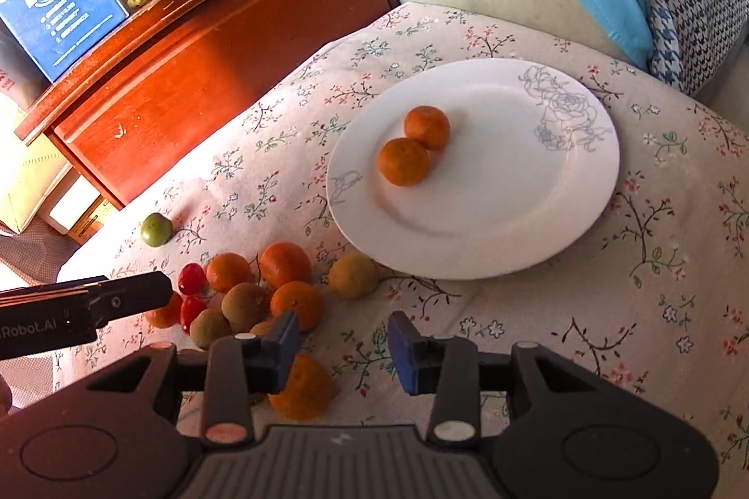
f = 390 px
### To fill a windowsill from end to end, which would you need a smaller number of, the white plate at 525,173 or the fruit at 401,159?
the white plate

### If someone assumed the fruit at 401,159 was exactly as large as the white plate at 525,173, would they underestimate or overestimate the size of the fruit at 401,159?
overestimate

